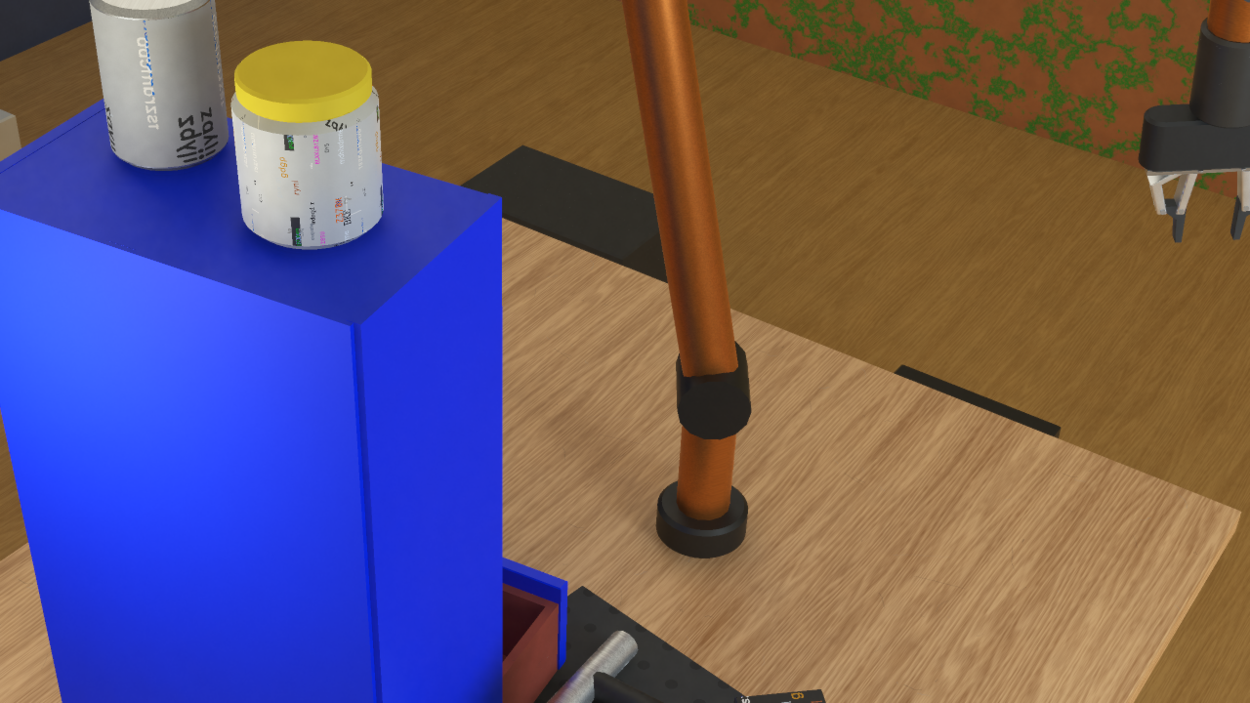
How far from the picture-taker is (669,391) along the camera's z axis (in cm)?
186.4

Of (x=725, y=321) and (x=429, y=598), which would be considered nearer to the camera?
(x=429, y=598)

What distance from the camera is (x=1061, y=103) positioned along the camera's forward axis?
168.29 inches

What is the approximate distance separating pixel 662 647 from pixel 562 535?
171 mm

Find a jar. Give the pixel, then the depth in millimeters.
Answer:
(308, 144), 1001 millimeters

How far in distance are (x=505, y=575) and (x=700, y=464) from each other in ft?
0.745

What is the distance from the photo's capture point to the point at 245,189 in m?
1.038

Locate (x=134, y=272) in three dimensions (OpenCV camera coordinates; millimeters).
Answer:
(-290, -46, 1046)

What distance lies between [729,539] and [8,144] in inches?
100.74

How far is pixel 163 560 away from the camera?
1.186m

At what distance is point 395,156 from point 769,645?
2757mm

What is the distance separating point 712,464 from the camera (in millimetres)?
1606

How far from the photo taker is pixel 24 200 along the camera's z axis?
3.545 ft

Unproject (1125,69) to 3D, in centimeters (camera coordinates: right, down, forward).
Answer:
(116.9, -65.8, 413.8)

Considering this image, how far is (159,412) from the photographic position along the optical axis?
110.4 centimetres

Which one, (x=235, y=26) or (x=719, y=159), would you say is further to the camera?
(x=235, y=26)

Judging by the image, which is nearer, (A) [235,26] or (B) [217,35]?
(B) [217,35]

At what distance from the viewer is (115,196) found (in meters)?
1.088
